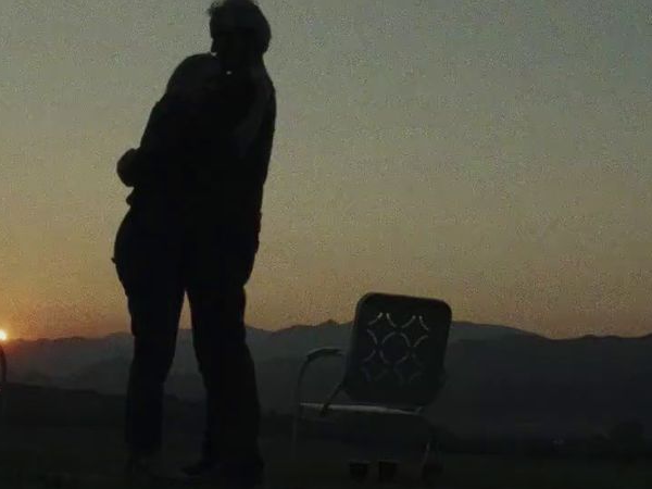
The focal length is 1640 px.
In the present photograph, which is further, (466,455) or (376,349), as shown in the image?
(466,455)

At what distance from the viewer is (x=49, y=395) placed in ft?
56.3

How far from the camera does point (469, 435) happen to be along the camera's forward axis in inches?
581

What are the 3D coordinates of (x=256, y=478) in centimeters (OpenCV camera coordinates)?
(-27, 91, 642)

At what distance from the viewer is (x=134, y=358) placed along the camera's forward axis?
6.37 m

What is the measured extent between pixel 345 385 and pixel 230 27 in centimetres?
255

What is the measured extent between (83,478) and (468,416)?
201ft

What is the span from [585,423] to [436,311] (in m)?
55.2

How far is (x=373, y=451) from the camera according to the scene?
502 inches

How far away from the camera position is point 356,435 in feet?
49.8

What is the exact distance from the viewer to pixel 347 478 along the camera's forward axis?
793 centimetres

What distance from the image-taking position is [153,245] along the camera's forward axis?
6.22 m

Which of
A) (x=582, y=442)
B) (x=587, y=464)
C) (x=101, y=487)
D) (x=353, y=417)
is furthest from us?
(x=582, y=442)

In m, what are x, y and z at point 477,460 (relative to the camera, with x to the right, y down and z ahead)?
(1.08, 1.54, 11.72)

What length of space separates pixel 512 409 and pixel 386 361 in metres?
62.5

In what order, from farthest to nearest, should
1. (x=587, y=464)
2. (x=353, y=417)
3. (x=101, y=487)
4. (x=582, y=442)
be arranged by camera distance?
(x=582, y=442)
(x=587, y=464)
(x=353, y=417)
(x=101, y=487)

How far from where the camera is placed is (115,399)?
1669 cm

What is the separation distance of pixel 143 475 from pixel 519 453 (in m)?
7.44

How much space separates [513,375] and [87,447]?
67638 millimetres

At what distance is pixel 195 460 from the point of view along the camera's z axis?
9.21 m

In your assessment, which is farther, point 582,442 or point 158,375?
point 582,442

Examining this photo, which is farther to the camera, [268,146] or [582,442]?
[582,442]

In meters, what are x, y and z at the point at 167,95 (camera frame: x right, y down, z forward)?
(-0.60, -0.57, 6.21)
